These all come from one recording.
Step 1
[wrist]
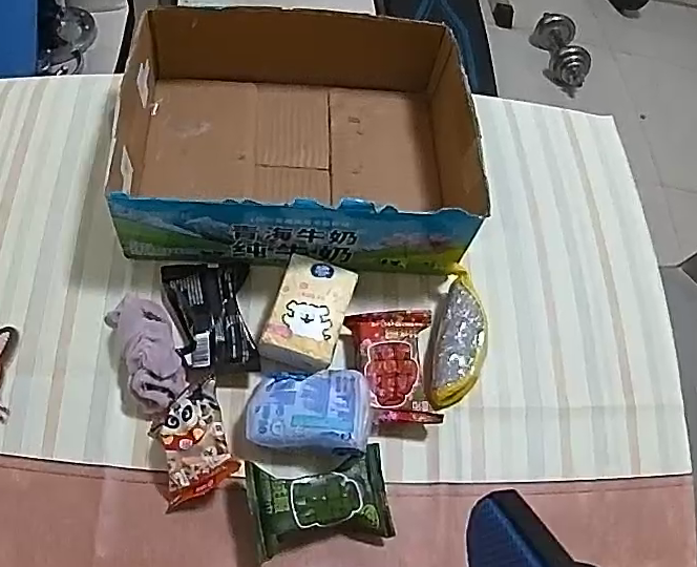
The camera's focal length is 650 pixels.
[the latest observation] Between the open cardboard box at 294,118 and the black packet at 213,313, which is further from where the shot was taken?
open cardboard box
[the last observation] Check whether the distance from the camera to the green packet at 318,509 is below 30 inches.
yes
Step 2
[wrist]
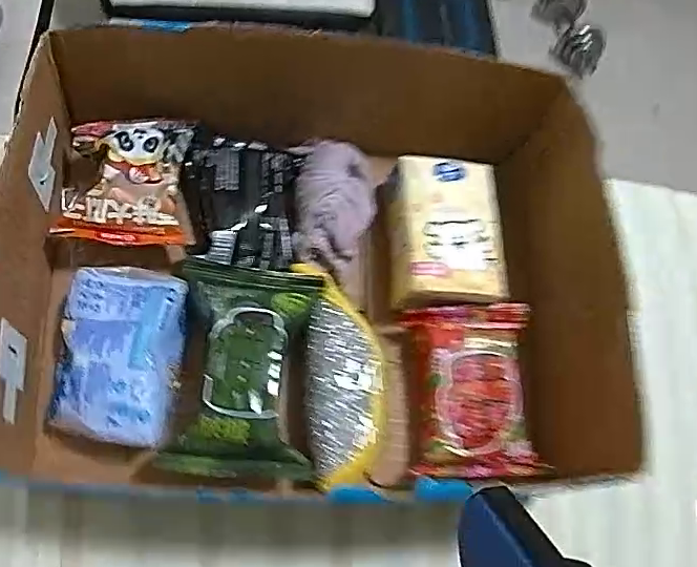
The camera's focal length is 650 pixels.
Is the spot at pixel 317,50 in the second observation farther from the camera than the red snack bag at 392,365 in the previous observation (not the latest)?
no
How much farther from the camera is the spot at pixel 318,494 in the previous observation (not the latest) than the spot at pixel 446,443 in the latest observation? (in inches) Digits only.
4.8
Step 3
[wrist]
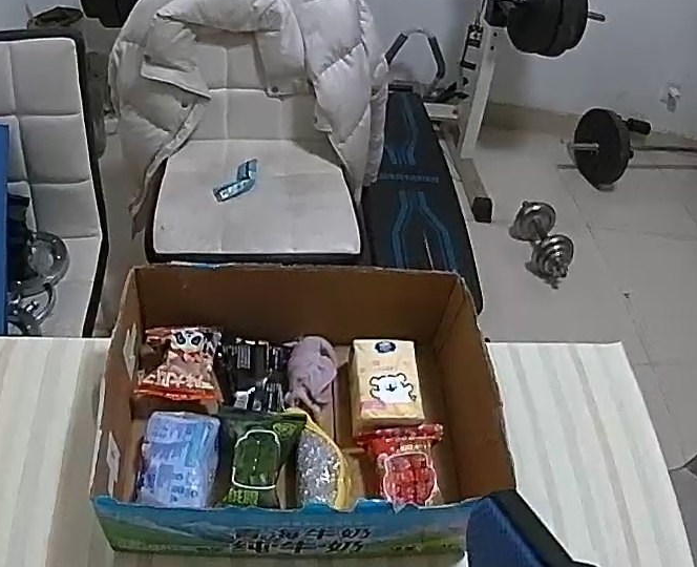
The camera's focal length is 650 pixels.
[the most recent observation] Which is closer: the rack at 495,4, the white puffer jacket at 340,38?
white puffer jacket
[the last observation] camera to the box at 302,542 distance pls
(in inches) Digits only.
19.8
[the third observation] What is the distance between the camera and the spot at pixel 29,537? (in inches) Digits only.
19.6
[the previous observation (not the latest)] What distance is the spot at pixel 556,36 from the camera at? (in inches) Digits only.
64.6
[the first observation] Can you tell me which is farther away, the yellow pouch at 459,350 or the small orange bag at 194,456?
yellow pouch
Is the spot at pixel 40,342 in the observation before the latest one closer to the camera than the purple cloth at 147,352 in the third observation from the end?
yes
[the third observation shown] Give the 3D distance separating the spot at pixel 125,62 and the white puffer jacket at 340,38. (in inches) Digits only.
18.7
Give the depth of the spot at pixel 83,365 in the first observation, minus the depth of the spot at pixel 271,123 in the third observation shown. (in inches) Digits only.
-35.5
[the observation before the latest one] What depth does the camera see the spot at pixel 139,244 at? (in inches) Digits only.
14.6
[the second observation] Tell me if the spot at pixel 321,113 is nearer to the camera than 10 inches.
no
